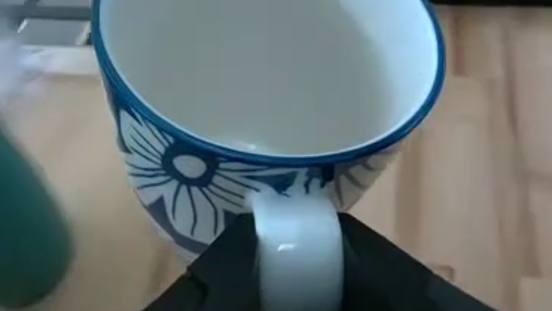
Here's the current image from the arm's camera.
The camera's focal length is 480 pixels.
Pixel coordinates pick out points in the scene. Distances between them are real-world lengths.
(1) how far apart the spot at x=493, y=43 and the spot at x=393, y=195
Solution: Around 195 millimetres
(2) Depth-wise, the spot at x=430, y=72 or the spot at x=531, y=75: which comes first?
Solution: The spot at x=430, y=72
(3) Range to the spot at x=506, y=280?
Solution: Around 351 millimetres
